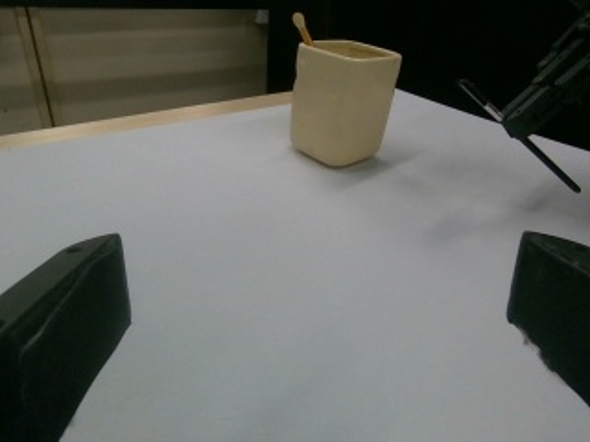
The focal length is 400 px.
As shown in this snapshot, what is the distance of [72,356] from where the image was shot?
0.064m

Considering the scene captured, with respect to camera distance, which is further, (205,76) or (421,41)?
(205,76)

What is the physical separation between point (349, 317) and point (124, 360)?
129mm

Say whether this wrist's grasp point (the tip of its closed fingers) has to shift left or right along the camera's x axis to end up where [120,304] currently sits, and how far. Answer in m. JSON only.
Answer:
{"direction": "left", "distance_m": 0.040}

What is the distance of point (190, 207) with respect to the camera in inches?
12.91

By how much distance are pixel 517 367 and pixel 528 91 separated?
228 mm

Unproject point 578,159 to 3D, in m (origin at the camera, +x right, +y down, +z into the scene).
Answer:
(0.358, -0.078, 0.518)

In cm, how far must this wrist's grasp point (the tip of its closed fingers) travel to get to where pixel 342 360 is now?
12.5

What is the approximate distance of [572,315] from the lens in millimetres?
83

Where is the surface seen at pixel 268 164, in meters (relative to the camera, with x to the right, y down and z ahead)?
(-0.028, -0.058, 0.410)

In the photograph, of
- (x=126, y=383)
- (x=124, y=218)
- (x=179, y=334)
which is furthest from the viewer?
(x=124, y=218)

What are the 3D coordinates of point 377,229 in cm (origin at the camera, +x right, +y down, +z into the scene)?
(6.7, 0.7, 33.1)

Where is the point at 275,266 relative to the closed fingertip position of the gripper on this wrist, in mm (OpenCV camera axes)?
(-19, 24, 164)

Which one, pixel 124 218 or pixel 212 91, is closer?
pixel 124 218

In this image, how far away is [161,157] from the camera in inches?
15.61

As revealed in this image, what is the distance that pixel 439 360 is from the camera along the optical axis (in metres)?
0.226

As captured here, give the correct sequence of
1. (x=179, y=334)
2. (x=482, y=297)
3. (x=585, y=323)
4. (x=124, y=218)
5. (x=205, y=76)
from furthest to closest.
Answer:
(x=205, y=76) → (x=124, y=218) → (x=482, y=297) → (x=179, y=334) → (x=585, y=323)

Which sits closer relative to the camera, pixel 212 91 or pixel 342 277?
pixel 342 277

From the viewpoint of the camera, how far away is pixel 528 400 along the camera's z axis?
210 millimetres

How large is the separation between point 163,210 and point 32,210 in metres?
0.097

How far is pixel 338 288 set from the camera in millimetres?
266

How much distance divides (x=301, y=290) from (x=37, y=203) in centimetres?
21.9

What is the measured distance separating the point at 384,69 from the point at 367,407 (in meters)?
0.300

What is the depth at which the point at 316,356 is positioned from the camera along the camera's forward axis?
217mm

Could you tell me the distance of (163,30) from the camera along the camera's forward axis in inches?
59.32

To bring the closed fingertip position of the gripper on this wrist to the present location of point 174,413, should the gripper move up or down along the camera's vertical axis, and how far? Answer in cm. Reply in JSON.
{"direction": "down", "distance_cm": 8.1}

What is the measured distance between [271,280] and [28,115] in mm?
1425
